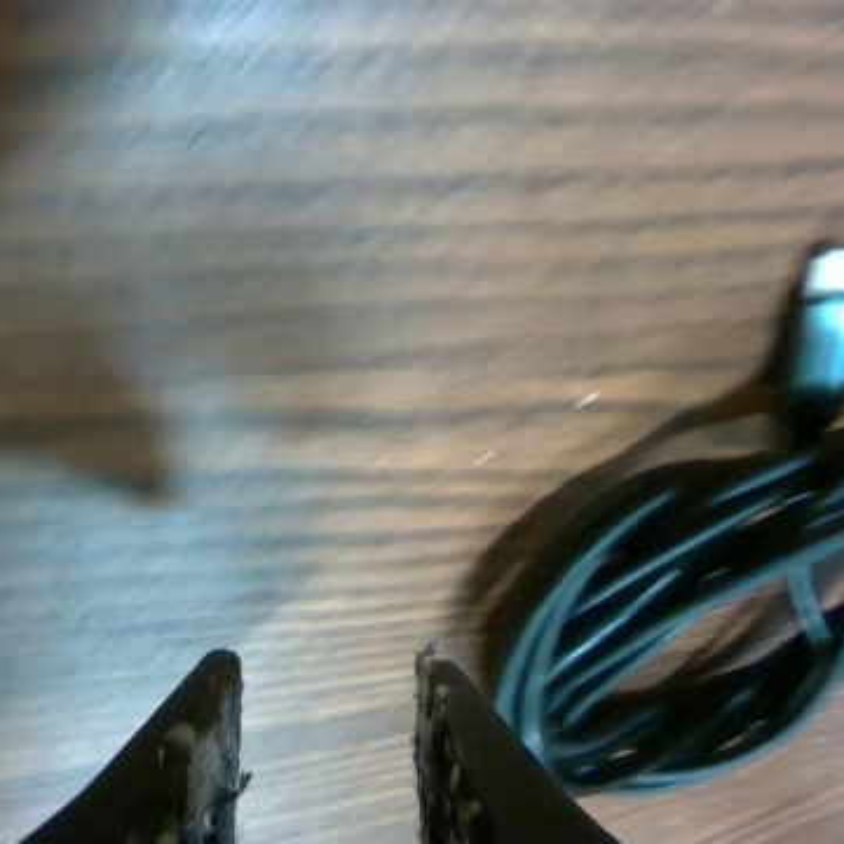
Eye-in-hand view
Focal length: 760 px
Relative to the jaws and in their own frame, the small connector located at column 835, row 303 is 0.083 m to the right, 0.035 m up and 0.051 m forward.
